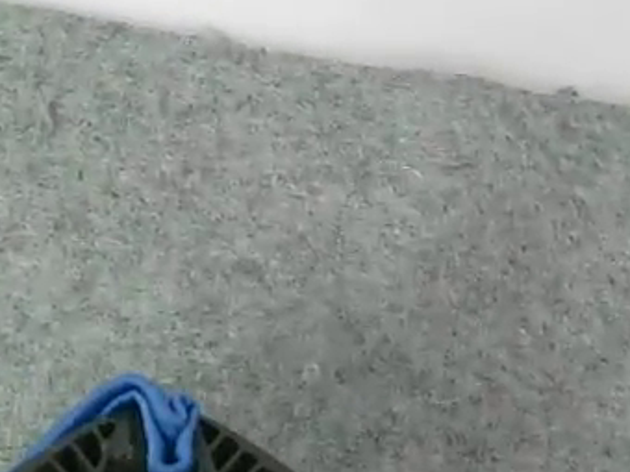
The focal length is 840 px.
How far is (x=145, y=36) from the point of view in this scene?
1.053 ft

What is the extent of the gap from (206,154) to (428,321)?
0.099m

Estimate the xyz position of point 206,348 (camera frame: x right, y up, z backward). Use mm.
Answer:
(-36, -38, -280)

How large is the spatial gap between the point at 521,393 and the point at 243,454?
0.190m

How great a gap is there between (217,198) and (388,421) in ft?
0.319

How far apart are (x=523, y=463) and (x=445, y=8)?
0.535ft

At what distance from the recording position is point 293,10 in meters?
0.323

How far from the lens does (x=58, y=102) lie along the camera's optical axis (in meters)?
0.305

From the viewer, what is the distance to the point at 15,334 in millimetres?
270

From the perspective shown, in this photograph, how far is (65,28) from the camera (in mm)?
317

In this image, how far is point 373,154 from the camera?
0.318 meters

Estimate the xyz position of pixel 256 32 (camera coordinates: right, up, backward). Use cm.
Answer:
(-2.3, 7.8, -32.8)

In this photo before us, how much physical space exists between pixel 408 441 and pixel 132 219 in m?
0.121

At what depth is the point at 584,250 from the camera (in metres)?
0.317

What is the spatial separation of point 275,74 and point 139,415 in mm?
212

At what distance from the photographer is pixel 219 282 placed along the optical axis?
289mm

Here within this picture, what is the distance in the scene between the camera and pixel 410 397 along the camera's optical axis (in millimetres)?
286

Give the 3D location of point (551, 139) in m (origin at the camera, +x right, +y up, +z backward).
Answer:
(0.086, 0.035, -0.332)
